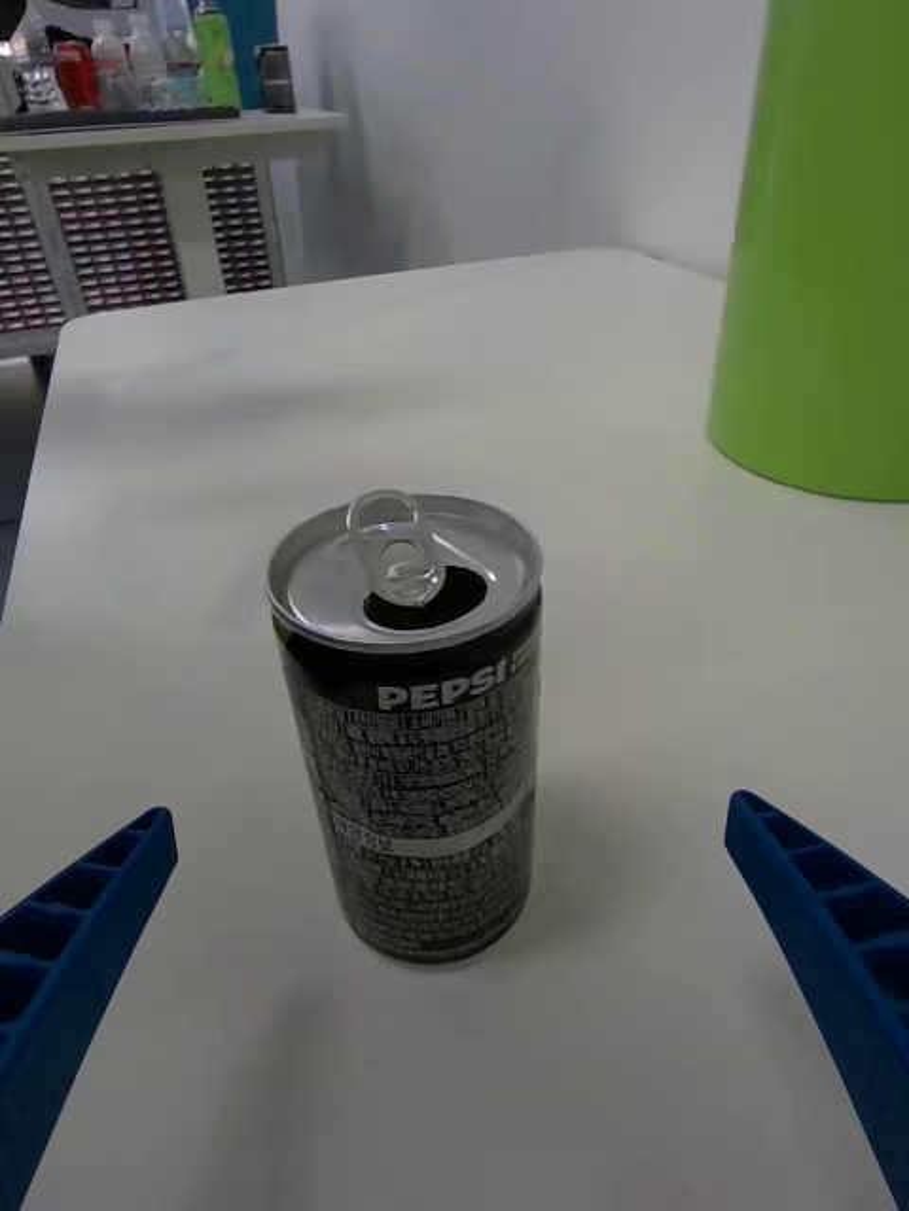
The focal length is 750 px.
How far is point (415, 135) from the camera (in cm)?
136.9
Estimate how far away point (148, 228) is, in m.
2.668
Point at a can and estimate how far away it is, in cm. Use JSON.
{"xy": [411, 666], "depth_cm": 12.3}
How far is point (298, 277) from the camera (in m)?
2.772
